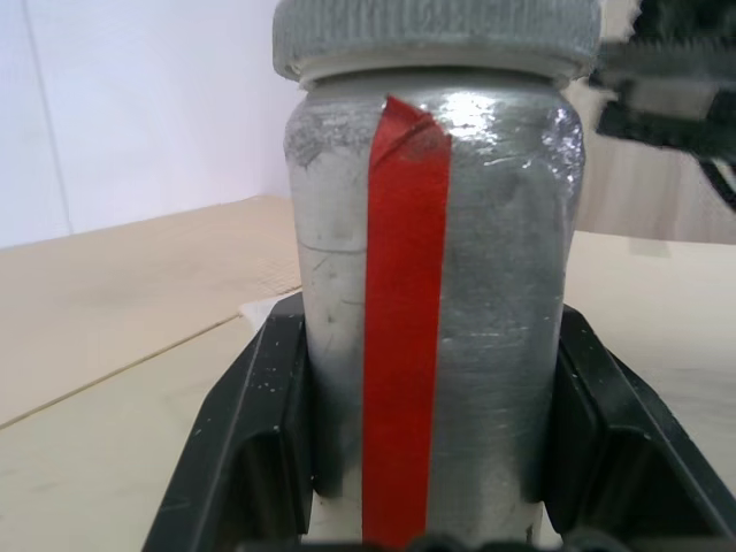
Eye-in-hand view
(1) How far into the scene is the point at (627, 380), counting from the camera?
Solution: Around 6.4 cm.
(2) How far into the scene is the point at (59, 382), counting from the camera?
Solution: Around 26.4 cm.
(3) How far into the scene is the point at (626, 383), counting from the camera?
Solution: Around 6.3 cm.
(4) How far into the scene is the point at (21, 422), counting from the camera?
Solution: Around 22.9 cm.
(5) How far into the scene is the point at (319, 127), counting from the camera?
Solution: Around 6.1 cm.
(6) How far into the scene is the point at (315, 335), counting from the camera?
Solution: Around 6.8 cm.
